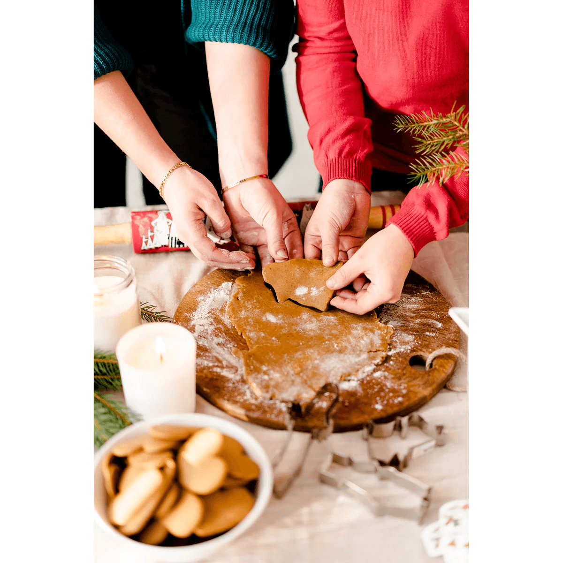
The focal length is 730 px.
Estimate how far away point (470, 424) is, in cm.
81.6
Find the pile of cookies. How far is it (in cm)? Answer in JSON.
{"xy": [178, 484], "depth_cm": 67.9}
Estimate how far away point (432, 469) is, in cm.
77.6
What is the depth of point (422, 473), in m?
0.77
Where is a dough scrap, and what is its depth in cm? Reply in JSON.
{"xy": [300, 342], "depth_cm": 90.9}
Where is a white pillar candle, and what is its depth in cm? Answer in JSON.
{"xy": [158, 368], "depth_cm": 75.9}
